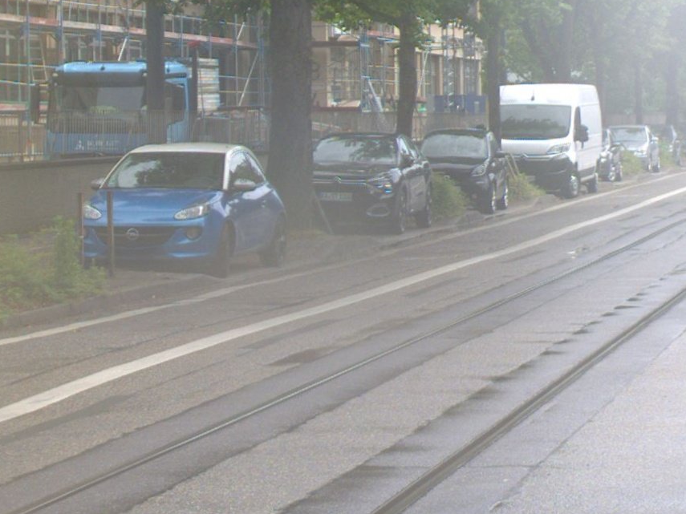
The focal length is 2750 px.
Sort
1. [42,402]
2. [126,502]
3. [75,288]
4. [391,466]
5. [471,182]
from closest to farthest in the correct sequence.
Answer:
[126,502], [391,466], [42,402], [75,288], [471,182]

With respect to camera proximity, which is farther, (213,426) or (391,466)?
(213,426)

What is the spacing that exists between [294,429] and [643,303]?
935 cm

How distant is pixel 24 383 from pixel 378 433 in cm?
417

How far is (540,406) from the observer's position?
577 inches

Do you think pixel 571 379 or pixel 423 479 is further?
pixel 571 379

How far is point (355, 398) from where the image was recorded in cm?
1529

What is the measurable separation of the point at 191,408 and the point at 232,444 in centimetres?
220

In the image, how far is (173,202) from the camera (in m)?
30.3

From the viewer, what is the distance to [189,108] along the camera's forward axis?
49.3 m

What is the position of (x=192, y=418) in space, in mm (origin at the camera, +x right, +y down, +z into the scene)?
(-807, 856, 14771)

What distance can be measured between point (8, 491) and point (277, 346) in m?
7.58

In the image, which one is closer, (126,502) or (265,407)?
(126,502)

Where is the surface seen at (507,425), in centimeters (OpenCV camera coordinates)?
(83, 84, 1384)

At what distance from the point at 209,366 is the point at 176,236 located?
1213 centimetres

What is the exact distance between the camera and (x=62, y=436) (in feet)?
45.9

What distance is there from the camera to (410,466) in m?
12.4

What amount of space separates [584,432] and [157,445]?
2082 millimetres

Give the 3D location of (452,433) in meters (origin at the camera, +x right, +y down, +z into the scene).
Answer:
(0.53, 0.85, 13.45)

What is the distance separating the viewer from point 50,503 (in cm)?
1132

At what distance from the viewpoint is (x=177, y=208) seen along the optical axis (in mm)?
30165

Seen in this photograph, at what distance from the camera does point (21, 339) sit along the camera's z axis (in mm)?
21366

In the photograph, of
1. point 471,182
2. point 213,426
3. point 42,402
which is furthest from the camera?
point 471,182
